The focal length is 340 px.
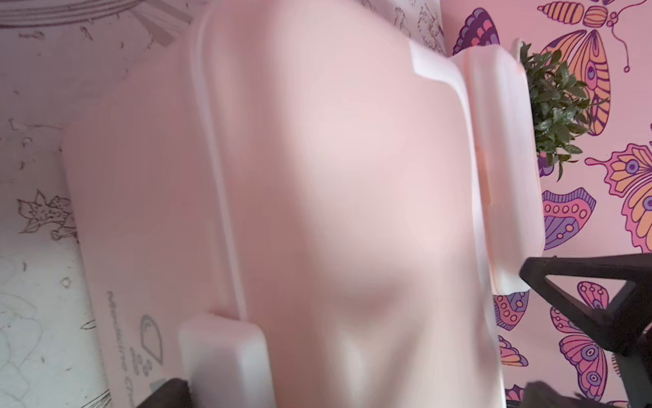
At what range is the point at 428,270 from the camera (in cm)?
12.3

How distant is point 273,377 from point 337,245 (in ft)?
0.11

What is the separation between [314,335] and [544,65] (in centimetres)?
49.3

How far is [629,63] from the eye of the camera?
494 millimetres

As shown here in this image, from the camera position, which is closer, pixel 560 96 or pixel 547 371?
pixel 560 96

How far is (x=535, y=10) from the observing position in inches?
22.34

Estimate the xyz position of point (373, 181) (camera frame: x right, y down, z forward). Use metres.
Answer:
(0.014, -0.006, 0.099)

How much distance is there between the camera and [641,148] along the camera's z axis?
495 millimetres

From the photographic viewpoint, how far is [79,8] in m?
0.19

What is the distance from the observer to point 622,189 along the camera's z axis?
51.7 centimetres

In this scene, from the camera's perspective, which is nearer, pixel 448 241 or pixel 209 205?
pixel 209 205

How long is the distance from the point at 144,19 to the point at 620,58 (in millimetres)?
657

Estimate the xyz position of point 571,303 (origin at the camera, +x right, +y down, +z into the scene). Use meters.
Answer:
(0.163, 0.062, 0.207)

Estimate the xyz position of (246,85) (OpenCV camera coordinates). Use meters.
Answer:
(-0.018, -0.026, 0.081)

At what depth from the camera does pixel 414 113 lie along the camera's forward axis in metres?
0.12

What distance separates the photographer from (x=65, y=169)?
174 mm

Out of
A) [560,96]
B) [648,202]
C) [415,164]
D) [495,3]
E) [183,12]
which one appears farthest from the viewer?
[495,3]

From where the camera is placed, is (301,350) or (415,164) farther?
(415,164)

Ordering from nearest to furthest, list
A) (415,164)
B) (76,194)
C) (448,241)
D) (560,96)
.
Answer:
(415,164)
(448,241)
(76,194)
(560,96)

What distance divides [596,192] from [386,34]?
0.62 meters

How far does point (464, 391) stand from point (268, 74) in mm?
141

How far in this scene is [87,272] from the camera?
170 mm
